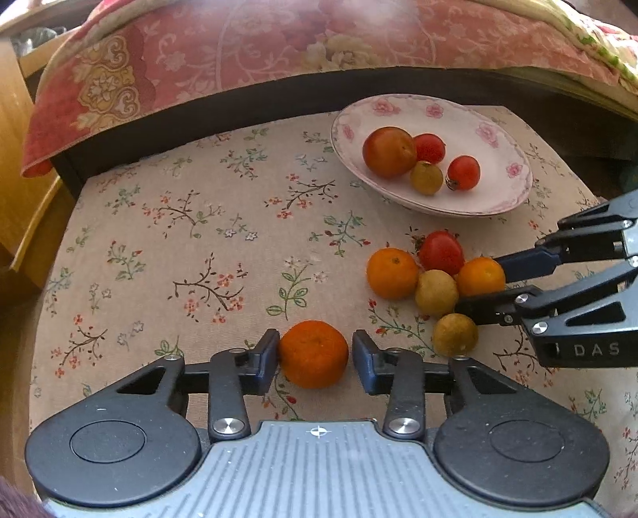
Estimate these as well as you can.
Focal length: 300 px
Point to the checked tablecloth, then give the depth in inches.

There isn't a checked tablecloth in this view.

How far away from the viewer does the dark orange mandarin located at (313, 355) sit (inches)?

5 in

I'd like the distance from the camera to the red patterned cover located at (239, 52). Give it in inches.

9 in

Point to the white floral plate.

(503, 159)

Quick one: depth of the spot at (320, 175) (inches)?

10 in

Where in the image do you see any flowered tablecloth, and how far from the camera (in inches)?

(199, 247), 8 in

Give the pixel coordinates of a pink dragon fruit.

There isn't a pink dragon fruit in this view.

